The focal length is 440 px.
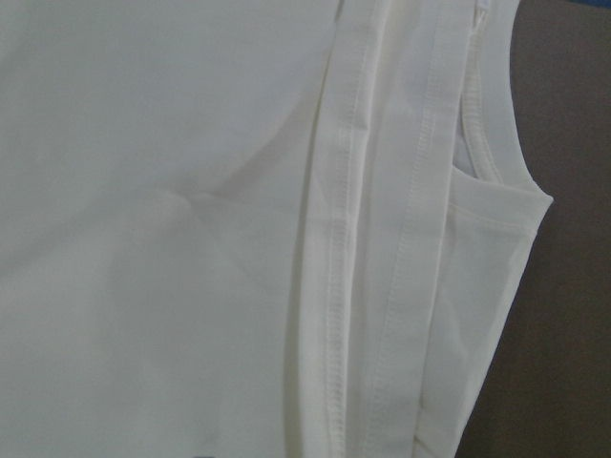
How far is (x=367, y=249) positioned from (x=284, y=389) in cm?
7.8

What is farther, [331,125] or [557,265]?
[331,125]

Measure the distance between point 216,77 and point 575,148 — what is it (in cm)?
20.8

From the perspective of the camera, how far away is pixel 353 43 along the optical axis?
0.27 m

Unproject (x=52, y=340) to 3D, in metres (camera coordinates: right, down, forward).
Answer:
(-0.115, 0.051, 0.200)

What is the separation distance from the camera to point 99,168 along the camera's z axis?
0.774 feet

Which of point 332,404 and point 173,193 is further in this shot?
point 173,193

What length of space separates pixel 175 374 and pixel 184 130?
13.0 cm

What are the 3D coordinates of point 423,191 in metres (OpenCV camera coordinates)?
(0.062, -0.019, 0.233)

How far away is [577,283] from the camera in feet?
0.71

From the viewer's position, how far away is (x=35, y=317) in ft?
0.66

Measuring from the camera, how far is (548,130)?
250mm

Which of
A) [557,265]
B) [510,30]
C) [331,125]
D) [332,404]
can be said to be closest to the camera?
[332,404]

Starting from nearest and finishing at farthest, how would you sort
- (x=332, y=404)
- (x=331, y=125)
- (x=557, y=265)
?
1. (x=332, y=404)
2. (x=557, y=265)
3. (x=331, y=125)

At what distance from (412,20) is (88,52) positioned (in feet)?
0.66

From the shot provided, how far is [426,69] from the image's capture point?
265 millimetres

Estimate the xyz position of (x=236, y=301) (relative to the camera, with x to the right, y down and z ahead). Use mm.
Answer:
(-34, 36, 214)

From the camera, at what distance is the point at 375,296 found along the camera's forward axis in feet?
0.70

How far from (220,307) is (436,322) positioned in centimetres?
10.4

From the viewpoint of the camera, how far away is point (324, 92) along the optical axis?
0.26 metres

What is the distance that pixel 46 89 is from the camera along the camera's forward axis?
9.92 inches

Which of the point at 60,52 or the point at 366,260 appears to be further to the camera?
the point at 60,52
